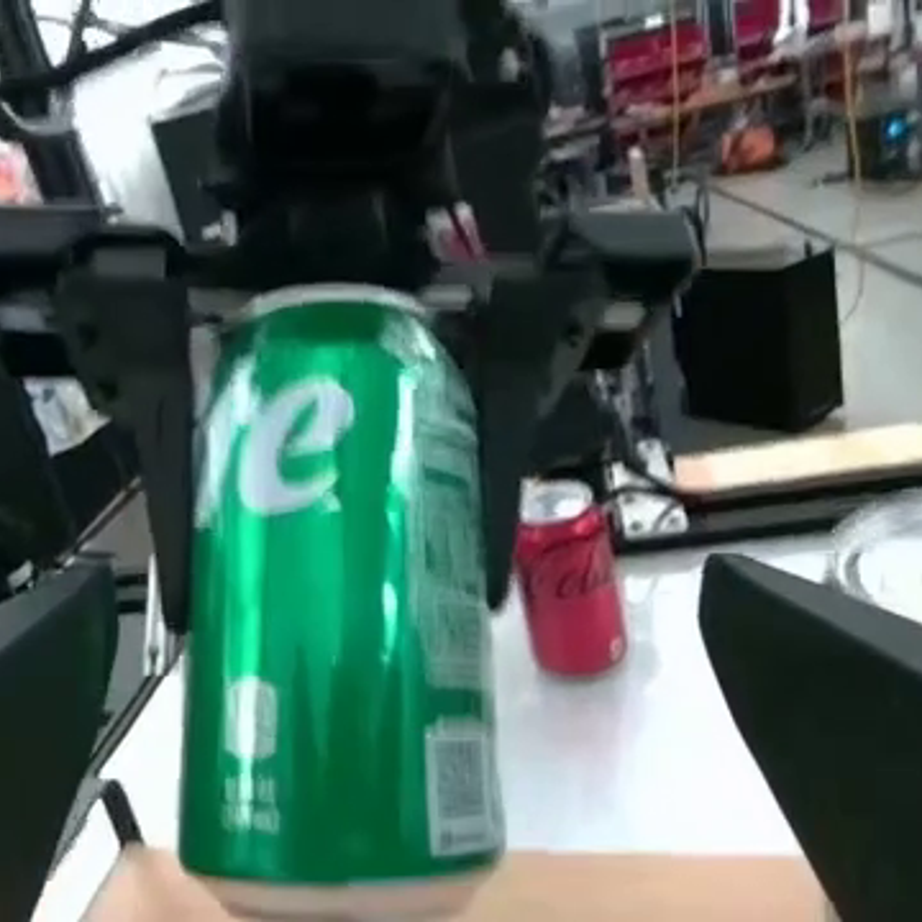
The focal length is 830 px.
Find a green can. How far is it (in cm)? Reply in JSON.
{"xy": [339, 823], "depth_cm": 14.3}
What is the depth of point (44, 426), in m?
3.211
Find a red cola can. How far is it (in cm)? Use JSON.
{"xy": [562, 546], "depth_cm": 52.4}
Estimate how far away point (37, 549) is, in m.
0.914
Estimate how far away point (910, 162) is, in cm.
477.7
